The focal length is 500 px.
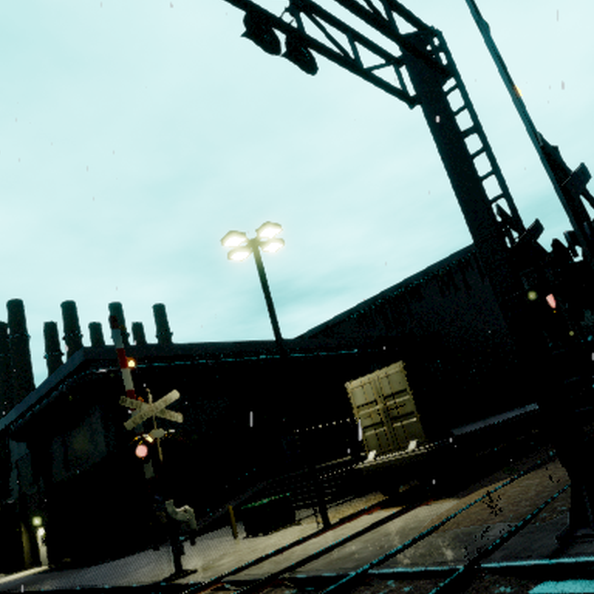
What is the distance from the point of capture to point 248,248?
18.1 meters

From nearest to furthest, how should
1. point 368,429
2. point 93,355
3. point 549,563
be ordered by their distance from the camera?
1. point 549,563
2. point 368,429
3. point 93,355

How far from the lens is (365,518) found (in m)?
14.0

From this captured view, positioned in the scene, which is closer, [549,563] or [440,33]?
[549,563]

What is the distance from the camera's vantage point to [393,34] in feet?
25.3

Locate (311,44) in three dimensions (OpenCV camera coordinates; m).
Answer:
(0.24, -3.74, 7.49)

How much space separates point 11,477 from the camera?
3867 cm

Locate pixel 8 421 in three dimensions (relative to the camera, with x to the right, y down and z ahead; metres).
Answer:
(-20.35, 8.92, 35.64)

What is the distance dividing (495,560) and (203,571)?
8.99m

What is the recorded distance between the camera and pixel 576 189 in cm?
606

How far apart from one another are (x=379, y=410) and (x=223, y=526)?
1334 centimetres

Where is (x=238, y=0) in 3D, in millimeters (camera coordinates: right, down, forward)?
(-726, -3796, 6554)

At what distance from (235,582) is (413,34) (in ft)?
37.2

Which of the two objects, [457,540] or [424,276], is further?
[424,276]

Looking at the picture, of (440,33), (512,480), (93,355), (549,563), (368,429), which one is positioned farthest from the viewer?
(93,355)

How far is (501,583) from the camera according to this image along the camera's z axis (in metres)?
6.25

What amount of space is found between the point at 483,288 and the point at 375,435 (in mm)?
30043

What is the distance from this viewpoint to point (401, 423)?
15.3 meters

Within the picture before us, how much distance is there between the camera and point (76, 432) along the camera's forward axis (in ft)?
98.5

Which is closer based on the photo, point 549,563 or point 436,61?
point 549,563

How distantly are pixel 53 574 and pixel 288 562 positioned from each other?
66.5ft

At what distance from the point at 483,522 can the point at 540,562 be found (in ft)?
11.1

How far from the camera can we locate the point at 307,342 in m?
37.9
